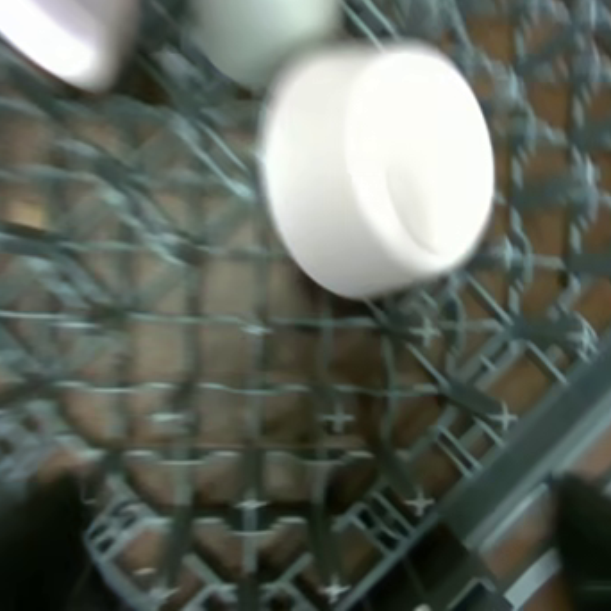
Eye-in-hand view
How far must you still advance to be level with the dishwasher rack at (56, 301)? No need to be exact. Tell me briefly.
Answer: Roughly 21 centimetres.
State the distance between the gripper fingertips and the white cup at (377, 152). No need to be exact. Tell me briefly.
Answer: approx 17 centimetres
The dishwasher rack at (56, 301) sideways from the fingers: how far? No need to be exact. Tell me briefly.
Answer: For the dishwasher rack at (56, 301): 15 centimetres to the left.
